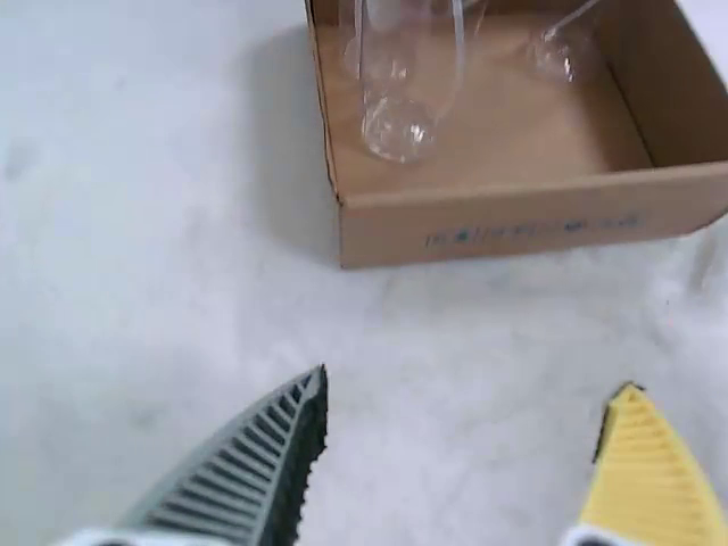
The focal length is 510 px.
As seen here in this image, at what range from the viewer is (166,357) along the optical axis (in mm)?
210

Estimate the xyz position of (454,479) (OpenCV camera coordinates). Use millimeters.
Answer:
(33, 77, 193)

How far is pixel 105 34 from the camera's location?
285 millimetres

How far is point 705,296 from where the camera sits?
0.22 m

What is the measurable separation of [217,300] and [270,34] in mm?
157

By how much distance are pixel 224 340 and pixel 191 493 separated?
0.13 metres

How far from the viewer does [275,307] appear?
0.22 meters

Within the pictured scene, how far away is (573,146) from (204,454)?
235 mm

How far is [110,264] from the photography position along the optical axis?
0.23 m

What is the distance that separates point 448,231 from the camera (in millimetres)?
208

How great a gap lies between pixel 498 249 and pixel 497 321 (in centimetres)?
3.3

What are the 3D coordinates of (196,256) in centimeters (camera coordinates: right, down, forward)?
(-7.7, -0.8, 23.3)

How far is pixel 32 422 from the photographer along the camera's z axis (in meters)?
0.20

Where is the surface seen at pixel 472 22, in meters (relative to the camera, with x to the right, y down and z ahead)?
(0.060, -0.141, 0.288)

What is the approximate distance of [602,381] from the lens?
8.20 inches

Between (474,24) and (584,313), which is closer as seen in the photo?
(584,313)

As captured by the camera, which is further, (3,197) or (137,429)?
(3,197)

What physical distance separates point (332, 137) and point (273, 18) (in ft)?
0.29

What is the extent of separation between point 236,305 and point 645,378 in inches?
6.77

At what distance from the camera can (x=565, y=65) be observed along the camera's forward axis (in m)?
0.28
